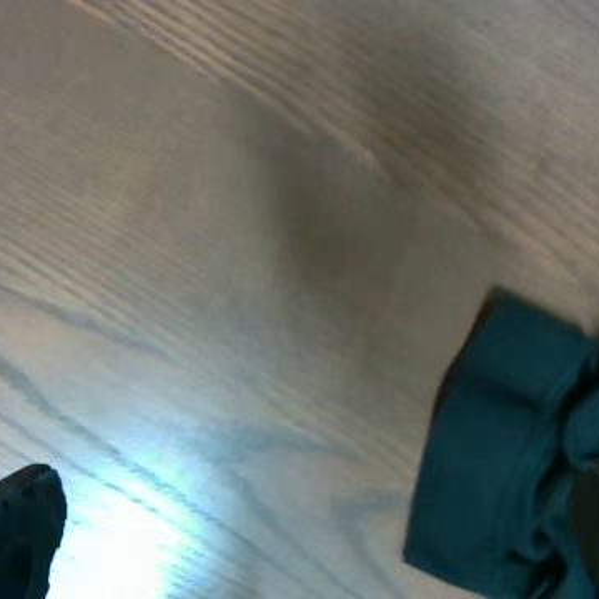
(1) Quick one: fingertip distance to the fabric near [559, 400]? Give it in cm. Tell me briefly.
Solution: From the fingertips, the distance to the fabric near [559, 400] comes to 33.7 centimetres.
